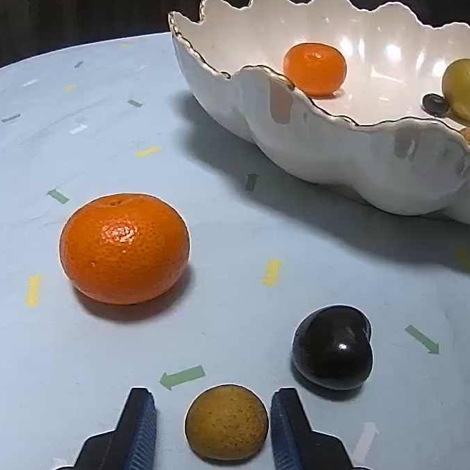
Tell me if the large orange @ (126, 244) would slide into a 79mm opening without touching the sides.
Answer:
Yes.
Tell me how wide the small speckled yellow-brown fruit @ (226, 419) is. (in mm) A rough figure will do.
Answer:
23
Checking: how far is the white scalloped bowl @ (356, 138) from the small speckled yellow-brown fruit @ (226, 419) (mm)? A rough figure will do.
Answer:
105
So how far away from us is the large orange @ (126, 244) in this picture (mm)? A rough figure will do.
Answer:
136
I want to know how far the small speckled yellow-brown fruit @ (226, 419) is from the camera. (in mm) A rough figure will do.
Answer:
111
